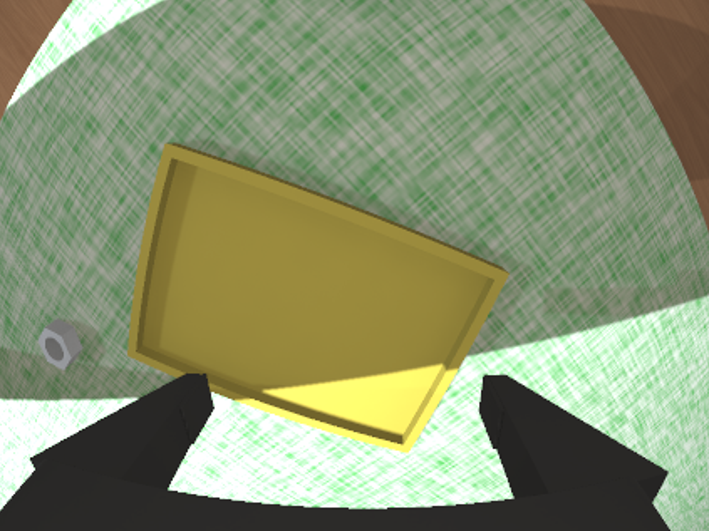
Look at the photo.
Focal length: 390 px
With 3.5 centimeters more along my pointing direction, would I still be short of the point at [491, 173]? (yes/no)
yes

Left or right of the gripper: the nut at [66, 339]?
left

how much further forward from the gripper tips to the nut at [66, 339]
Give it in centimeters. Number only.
7.1

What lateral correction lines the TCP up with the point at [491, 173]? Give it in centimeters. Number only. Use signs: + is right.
+6.3

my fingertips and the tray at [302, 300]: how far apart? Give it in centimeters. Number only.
8.6

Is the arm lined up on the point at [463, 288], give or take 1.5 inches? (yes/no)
no

